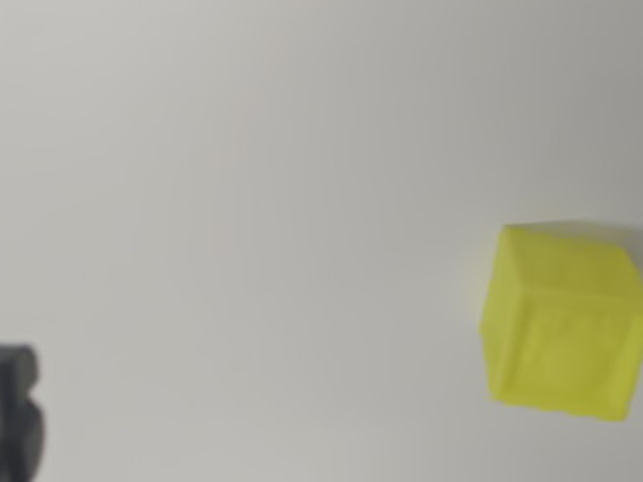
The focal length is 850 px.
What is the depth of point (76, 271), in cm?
38.8
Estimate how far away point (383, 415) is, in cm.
41.1
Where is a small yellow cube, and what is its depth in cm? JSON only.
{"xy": [569, 322], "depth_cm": 33.5}
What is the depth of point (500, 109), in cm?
36.0
